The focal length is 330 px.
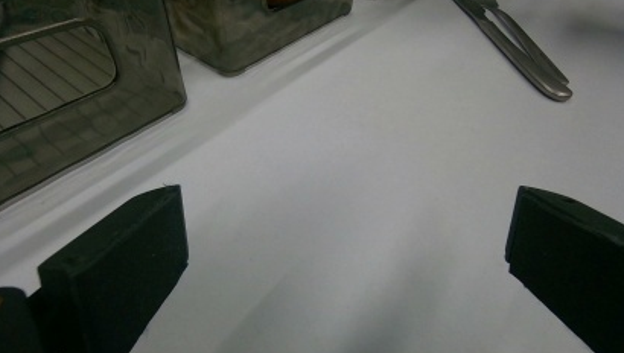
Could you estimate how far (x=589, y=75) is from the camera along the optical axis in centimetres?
25.8

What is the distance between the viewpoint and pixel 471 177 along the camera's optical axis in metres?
0.180

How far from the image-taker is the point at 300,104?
20.9 centimetres

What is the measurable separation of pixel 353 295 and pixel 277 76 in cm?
15.5

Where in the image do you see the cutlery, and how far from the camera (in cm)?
(519, 44), 27.8 cm

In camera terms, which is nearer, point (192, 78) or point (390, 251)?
point (390, 251)

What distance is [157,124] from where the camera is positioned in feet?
0.616

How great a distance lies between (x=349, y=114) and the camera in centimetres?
20.6

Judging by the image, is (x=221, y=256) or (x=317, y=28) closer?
(x=221, y=256)

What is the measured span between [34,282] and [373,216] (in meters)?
0.140

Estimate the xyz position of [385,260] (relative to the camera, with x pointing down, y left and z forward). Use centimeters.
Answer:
(3.7, -3.2, 14.4)

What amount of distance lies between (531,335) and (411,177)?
8.6 centimetres

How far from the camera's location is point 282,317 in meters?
0.127

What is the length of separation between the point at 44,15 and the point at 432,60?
0.236 m

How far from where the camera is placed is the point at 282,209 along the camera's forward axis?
0.519 feet

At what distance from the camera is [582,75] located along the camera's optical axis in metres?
0.257

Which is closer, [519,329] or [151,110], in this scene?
[519,329]

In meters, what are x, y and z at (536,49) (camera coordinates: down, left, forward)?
(-0.106, -0.187, 0.269)
